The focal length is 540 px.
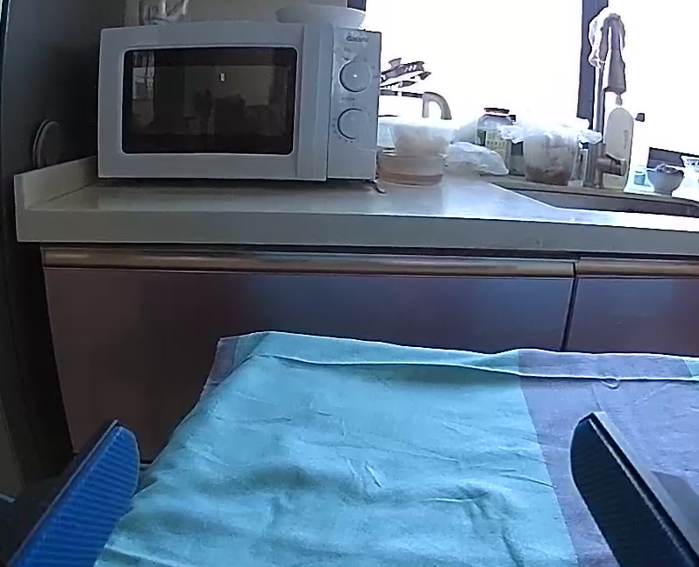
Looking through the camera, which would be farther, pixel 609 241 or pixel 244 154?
pixel 244 154

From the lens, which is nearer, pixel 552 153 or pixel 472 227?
pixel 472 227

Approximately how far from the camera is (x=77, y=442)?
0.70 metres

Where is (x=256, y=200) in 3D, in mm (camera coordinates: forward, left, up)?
(712, 125, 111)

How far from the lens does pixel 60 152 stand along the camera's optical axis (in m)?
0.73

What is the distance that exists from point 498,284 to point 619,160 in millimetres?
714

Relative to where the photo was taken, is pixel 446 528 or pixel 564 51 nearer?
pixel 446 528

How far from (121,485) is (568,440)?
1.040 ft

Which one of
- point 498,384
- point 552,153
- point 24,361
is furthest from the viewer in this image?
point 552,153

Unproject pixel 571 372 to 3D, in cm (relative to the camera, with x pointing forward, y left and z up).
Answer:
(42.6, -18.7, -7.6)

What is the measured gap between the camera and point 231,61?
2.492ft

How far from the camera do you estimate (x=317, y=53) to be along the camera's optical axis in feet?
2.46

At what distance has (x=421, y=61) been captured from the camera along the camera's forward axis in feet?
3.64

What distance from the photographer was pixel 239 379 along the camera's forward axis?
0.40m

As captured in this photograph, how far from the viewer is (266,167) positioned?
80.7 cm

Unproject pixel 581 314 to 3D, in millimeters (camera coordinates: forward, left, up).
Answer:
(726, -332, -45)

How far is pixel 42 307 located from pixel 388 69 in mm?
835

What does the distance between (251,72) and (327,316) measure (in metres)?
0.39

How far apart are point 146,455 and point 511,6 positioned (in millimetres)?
1322

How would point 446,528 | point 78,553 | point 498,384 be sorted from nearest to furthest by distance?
point 78,553 < point 446,528 < point 498,384

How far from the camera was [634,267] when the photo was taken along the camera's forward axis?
0.72m

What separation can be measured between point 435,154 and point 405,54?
1.465 ft

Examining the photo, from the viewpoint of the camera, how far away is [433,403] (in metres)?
0.39
